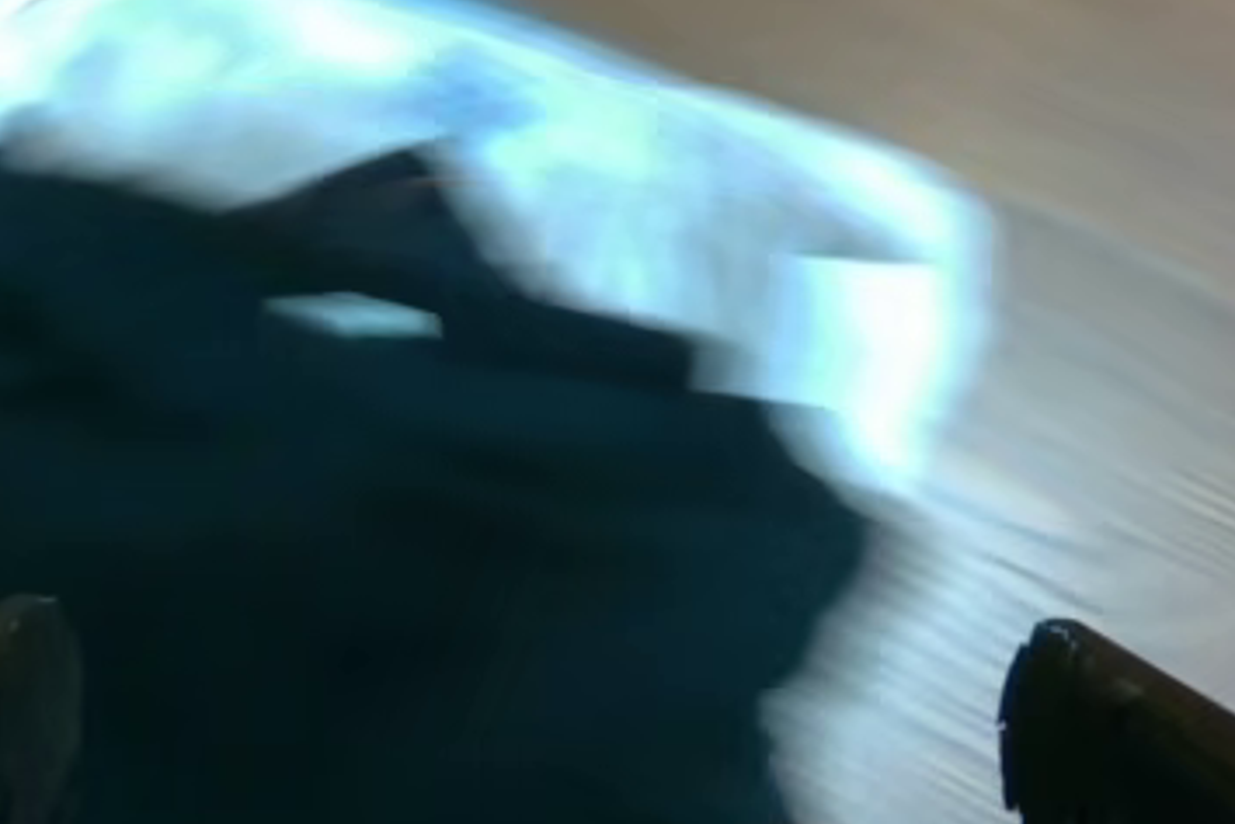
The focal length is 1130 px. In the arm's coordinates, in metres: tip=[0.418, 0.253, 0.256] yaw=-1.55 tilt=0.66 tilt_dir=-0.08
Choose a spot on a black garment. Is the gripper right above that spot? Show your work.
Black garment: at (443, 568)
Spot straight below the gripper: (486, 548)
Error right in the image ≈ -0.010 m
Error up in the image ≈ -0.005 m
Image right, in the arm's axes = (cos(yaw), sin(yaw)) = (cos(-1.55), sin(-1.55)) = (0.021, -1.000)
Image up, in the arm's axes = (-sin(yaw), cos(yaw)) = (1.000, 0.021)
Move = error right × image right + error up × image up = -0.010 × (0.021, -1.000) + (-0.005) × (1.000, 0.021) = (-0.005, 0.010) m
Target = tip + move = (0.418, 0.253) + (-0.005, 0.010) = (0.413, 0.263) m
Distance to move = √((-0.005)² + 0.010²) = 0.011 m
Lined up (within 0.02 m)? 0.011 < 0.02, so yes
